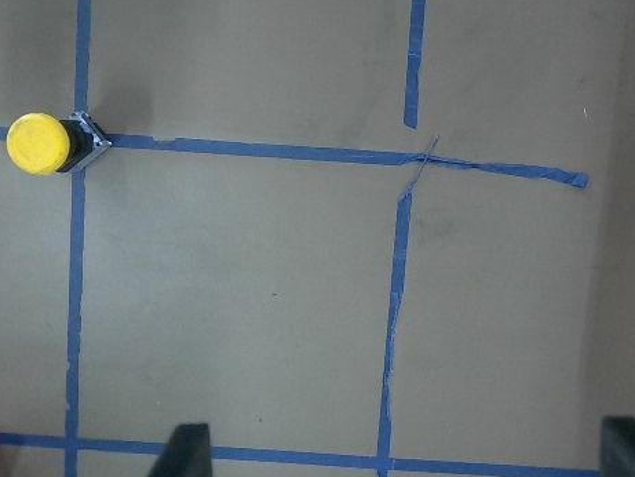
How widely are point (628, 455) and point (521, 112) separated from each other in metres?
0.367

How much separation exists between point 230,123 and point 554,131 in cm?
23.8

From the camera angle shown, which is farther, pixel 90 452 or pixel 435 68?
pixel 90 452

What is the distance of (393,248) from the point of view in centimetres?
48.0

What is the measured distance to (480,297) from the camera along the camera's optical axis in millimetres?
482

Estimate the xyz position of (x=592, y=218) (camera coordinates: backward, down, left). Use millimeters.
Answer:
(-468, -15, -206)

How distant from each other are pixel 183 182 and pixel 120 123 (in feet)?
0.207

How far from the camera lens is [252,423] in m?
0.507

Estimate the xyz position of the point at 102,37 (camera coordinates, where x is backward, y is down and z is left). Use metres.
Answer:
(-0.466, -0.146, 0.156)

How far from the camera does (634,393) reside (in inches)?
19.18

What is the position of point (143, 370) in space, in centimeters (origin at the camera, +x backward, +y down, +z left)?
(-50.5, 10.1, 13.3)

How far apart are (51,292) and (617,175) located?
434 mm

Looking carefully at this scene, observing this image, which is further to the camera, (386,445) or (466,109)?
(386,445)

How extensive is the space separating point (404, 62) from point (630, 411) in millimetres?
319

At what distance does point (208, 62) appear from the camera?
1.526 feet

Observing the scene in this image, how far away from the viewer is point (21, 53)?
1.548ft

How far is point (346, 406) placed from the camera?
50.1 cm

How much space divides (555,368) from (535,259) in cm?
8.7

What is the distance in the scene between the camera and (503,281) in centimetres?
47.9

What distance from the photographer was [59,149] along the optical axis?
403mm

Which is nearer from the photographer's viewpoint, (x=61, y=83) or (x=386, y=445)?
(x=61, y=83)
